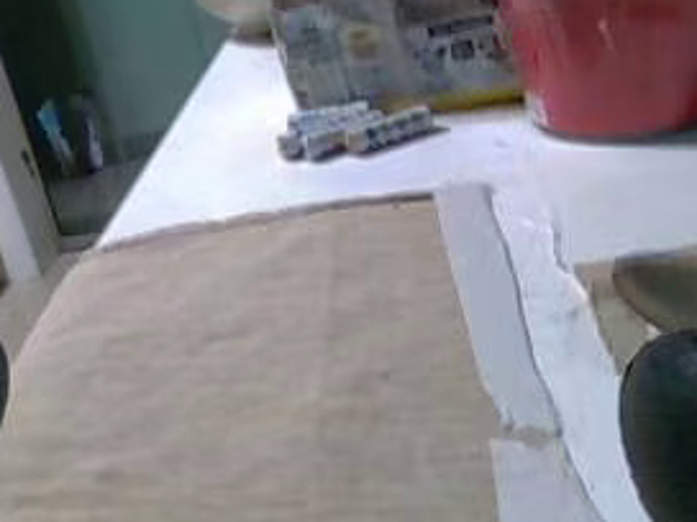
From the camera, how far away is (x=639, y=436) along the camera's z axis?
0.10m

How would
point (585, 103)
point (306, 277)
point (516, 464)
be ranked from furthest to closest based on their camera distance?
point (585, 103), point (306, 277), point (516, 464)

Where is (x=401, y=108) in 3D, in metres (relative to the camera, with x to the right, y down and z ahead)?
(0.028, -0.084, 0.572)

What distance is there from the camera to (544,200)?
43.7cm

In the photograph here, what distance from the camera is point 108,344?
0.39 meters

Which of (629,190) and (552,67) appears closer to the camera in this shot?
(629,190)

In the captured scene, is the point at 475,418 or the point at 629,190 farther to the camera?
the point at 629,190

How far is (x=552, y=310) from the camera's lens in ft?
1.15

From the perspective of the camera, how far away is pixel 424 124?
54.1 centimetres

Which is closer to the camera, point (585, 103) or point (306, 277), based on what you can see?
point (306, 277)

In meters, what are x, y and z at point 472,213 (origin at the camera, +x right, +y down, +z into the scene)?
(0.051, -0.020, 0.433)

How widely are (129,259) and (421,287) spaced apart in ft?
0.48

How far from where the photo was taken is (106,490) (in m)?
0.30

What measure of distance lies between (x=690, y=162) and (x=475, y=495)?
0.23 meters

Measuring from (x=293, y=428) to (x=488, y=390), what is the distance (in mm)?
59

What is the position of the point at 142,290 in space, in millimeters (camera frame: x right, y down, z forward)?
(-87, 12, 425)

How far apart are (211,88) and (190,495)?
0.46 meters

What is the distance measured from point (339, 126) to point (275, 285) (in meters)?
0.16

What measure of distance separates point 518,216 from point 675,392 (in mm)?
334

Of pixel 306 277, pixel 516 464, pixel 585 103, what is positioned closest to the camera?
pixel 516 464

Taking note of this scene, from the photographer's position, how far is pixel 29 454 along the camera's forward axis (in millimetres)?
324

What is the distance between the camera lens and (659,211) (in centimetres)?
40.5

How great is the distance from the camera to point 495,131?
20.58 inches
